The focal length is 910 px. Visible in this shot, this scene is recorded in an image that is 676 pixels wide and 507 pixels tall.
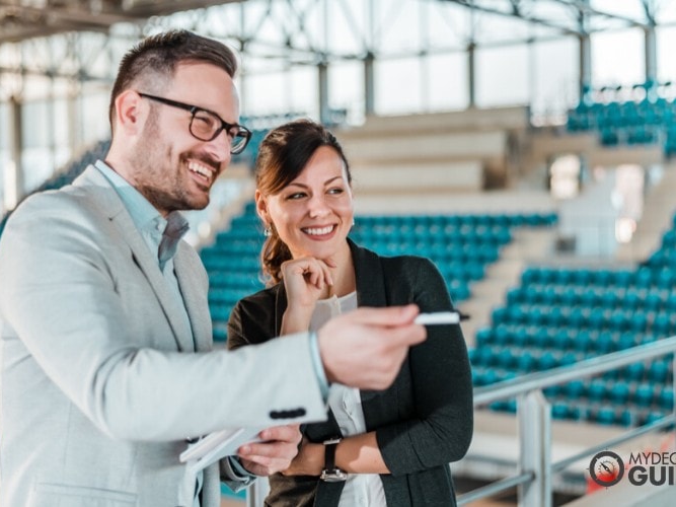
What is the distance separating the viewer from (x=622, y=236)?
1403cm

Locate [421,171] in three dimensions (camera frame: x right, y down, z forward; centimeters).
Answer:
(157, -155, 1730)

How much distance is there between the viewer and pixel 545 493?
120 inches

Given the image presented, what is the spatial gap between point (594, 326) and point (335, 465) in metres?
9.94

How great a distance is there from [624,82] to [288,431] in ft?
61.9

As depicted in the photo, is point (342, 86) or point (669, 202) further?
point (342, 86)

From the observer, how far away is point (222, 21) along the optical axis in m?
22.3

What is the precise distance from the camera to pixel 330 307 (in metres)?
1.75

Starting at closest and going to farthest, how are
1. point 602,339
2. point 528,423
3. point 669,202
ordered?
1. point 528,423
2. point 602,339
3. point 669,202

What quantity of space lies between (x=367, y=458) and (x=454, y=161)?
16.0 metres

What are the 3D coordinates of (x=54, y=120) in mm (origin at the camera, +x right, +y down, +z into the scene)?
(-8627, -4052, 27761)

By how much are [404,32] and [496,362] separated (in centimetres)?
1255

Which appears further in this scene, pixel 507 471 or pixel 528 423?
pixel 507 471

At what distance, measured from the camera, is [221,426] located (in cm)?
96

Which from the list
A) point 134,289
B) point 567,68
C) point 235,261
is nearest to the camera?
point 134,289

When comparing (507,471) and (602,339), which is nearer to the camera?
(507,471)

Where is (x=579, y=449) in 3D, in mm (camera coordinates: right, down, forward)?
(2397, 1949, 9079)

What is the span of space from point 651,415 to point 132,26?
2020cm

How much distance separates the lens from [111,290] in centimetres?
105

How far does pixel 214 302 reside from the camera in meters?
14.9

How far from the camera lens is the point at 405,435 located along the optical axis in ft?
5.33

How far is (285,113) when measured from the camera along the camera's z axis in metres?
23.0

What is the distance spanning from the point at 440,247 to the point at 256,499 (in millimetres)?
12517
